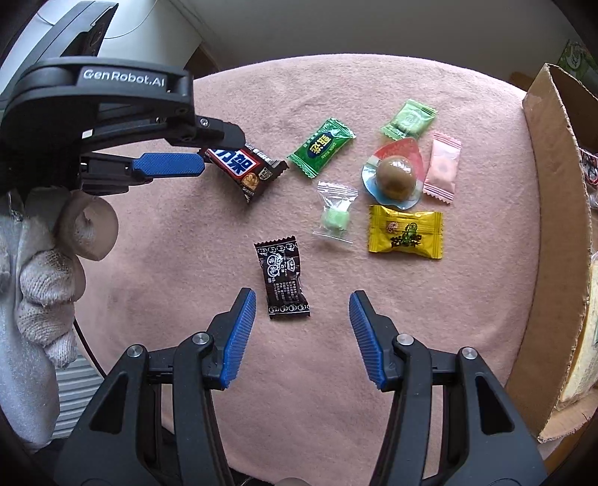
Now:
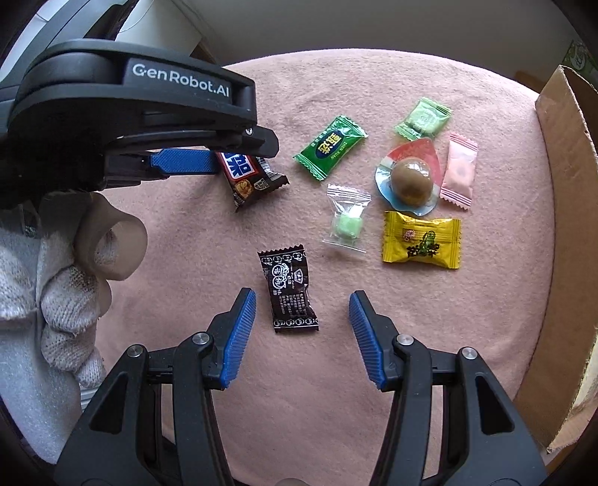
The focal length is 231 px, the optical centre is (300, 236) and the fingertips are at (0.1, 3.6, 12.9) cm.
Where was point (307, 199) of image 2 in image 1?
[300, 196]
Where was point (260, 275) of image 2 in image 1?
[257, 265]
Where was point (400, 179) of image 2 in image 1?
[384, 176]
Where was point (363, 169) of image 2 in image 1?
[351, 168]
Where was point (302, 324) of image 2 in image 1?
[295, 310]
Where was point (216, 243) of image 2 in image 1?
[217, 237]
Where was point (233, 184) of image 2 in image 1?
[238, 180]
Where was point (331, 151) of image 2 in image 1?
[322, 151]
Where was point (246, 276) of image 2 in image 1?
[244, 267]
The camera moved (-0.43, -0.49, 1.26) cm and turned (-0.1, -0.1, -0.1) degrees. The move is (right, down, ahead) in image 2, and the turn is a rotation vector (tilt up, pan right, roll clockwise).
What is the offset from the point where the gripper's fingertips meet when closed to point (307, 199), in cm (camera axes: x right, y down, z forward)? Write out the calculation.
In image 1: (300, 196)
Lens distortion: small
With the camera's turn undone = (300, 196) rotated by (0.1, 0.1, 0.1) degrees = (300, 196)
Parallax in x = 300 - 307 = -7 px, too small to triangulate
Estimated depth ≈ 13.9 cm
Right of the camera = (x - centre x) × depth / focal length = (307 - 300) × 13.9 / 231 = 0.4 cm
Down from the camera = (y - centre y) × depth / focal length = (199 - 236) × 13.9 / 231 = -2.2 cm
From the fingertips = (right, down, depth) - fingertips = (0.4, -2.2, 13.9) - (0.1, 3.6, 12.9) = (0.3, -5.8, 1.0) cm
Between the fingers? no
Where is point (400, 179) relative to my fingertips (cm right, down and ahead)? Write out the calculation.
In image 1: (384, 176)
Lens distortion: too large to triangulate
Estimated depth ≈ 11.0 cm
Right of the camera ≈ 5.2 cm
Down from the camera ≈ -3.0 cm
From the fingertips = (right, down, depth) - fingertips = (5.2, -3.0, 11.0) - (0.1, 3.6, 12.9) = (5.1, -6.6, -1.9) cm
Between the fingers? no
